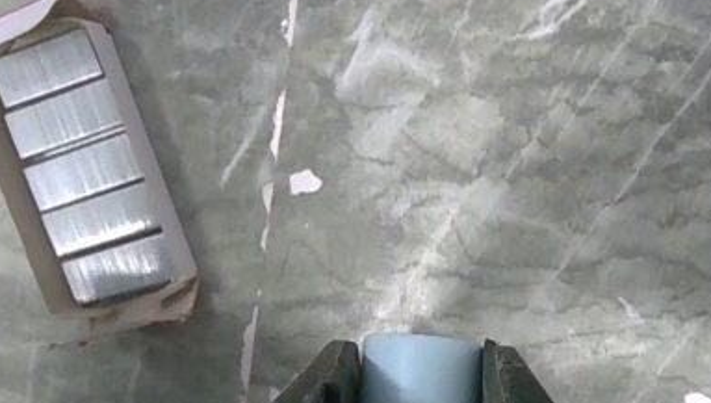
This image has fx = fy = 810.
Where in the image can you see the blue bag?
not in the image
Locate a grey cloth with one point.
no grey cloth visible
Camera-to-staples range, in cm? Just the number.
22.0
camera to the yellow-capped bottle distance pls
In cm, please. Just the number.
yellow-capped bottle not visible
